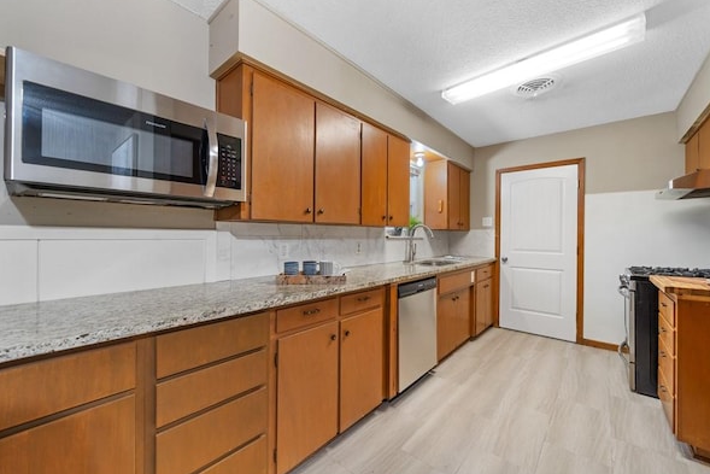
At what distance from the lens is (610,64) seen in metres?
2.06

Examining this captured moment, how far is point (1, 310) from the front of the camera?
1.11 meters

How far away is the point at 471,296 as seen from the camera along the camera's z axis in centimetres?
328

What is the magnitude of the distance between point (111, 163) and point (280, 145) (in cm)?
81

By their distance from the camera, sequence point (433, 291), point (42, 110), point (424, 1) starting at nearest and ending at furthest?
1. point (42, 110)
2. point (424, 1)
3. point (433, 291)

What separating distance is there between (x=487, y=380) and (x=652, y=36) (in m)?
2.59

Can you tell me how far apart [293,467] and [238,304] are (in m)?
0.90

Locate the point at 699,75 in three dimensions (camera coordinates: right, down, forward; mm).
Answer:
(2503, -1171, 2101)

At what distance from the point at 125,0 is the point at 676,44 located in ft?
10.3

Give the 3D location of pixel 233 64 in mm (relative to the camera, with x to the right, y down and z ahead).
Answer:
(-658, -937, 1658)

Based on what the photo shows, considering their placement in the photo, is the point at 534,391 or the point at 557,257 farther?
the point at 557,257

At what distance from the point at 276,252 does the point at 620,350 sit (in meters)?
3.20

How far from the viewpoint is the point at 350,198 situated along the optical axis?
2.20 meters

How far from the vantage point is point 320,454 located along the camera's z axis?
163cm

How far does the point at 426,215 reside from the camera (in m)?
3.69

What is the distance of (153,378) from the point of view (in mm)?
1019

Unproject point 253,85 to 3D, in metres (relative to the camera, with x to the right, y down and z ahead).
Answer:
(-0.54, -0.82, 1.64)

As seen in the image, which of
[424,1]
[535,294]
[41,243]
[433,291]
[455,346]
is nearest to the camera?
[41,243]

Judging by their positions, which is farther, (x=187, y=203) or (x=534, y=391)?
(x=534, y=391)

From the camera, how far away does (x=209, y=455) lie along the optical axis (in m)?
1.16

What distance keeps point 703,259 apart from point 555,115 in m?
1.86

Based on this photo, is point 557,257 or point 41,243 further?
point 557,257

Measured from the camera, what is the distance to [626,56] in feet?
6.46
